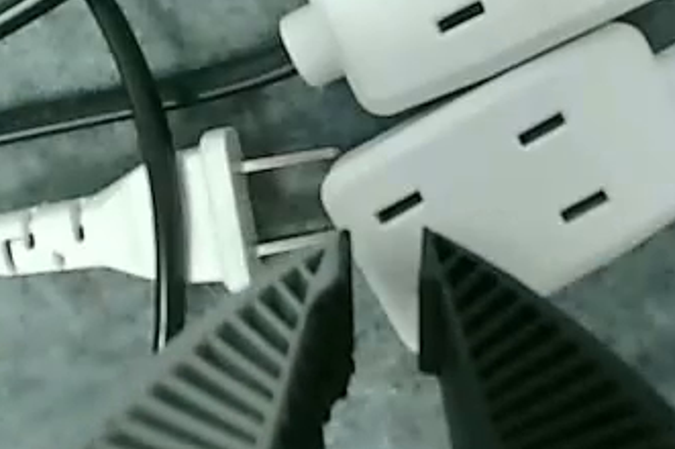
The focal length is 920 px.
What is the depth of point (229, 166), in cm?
11.7
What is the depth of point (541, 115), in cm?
11.0
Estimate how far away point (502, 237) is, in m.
0.112
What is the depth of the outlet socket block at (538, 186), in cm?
11.3
